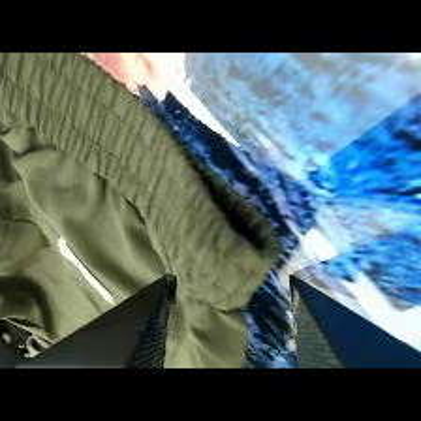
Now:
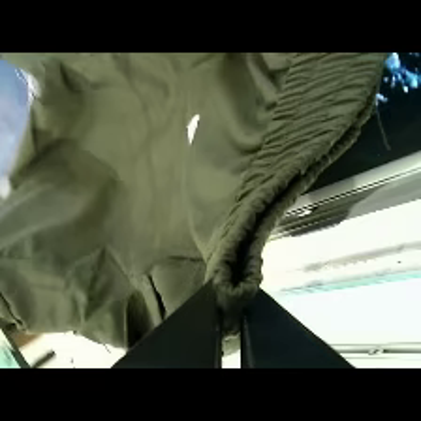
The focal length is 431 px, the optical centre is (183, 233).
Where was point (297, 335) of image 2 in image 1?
on the gripper
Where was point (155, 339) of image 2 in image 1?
on the gripper
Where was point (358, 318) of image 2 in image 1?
out of view
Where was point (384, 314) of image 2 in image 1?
out of view
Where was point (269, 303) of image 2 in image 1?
on the gripper
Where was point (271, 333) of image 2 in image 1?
on the gripper
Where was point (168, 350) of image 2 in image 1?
on the gripper
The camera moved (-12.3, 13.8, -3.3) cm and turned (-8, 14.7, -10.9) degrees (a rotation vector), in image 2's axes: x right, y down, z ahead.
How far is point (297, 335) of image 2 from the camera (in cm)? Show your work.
Same point in image 1: it moves with the camera, so can't triangulate
Depth: about 11.1 cm
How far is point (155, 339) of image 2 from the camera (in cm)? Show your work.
Same point in image 1: it moves with the camera, so can't triangulate
Depth: about 10.9 cm
